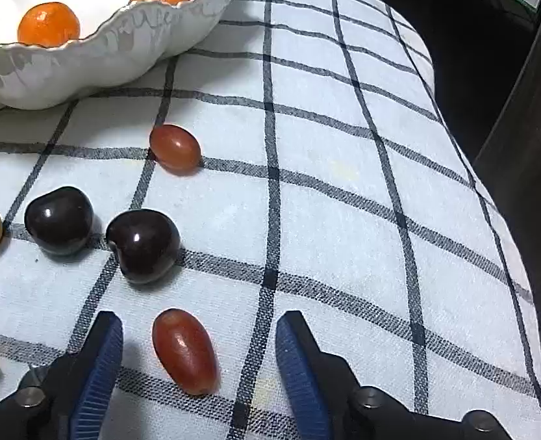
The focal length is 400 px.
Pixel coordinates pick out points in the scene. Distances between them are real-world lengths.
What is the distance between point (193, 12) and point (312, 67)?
0.09 metres

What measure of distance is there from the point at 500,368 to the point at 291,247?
99 mm

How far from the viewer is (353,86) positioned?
23.5cm

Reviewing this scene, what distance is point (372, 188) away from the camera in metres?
0.18

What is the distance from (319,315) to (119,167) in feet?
0.38

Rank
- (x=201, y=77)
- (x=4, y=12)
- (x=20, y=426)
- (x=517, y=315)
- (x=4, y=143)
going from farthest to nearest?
1. (x=4, y=12)
2. (x=201, y=77)
3. (x=4, y=143)
4. (x=517, y=315)
5. (x=20, y=426)

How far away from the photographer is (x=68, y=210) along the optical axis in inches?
5.42

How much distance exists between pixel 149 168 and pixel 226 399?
0.368ft

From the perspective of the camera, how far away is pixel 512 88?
1.266 ft

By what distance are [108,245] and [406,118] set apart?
17.3 centimetres

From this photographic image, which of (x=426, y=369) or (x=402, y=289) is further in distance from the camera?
(x=402, y=289)

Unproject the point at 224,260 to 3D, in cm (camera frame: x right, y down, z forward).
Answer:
(-1.8, 1.6, 15.4)

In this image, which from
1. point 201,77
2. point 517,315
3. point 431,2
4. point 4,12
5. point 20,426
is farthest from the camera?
point 431,2

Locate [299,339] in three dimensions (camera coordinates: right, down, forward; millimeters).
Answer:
(8, 31, 101)

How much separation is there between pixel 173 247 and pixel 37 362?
2.59 inches

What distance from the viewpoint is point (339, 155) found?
7.65 inches

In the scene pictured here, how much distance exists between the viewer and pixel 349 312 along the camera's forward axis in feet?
0.47

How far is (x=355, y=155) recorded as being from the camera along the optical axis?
194 mm

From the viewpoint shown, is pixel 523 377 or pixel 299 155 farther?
pixel 299 155

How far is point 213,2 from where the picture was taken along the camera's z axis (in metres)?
0.19

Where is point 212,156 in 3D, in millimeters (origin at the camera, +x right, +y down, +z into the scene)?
(-28, -30, 189)

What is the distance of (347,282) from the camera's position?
151 mm

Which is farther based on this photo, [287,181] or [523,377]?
[287,181]
